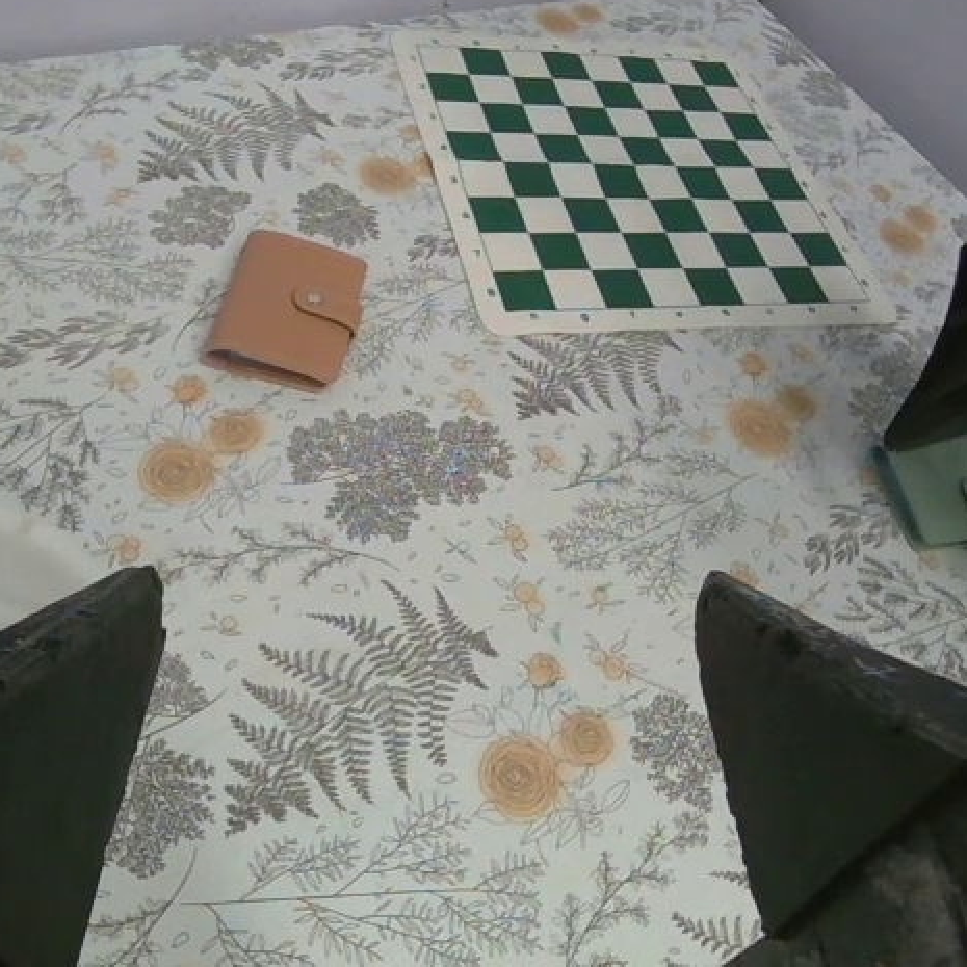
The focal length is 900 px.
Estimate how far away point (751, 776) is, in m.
0.121
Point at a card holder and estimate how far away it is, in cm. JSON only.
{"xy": [292, 302], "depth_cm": 53.7}
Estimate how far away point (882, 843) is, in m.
0.086
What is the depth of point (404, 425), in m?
0.525
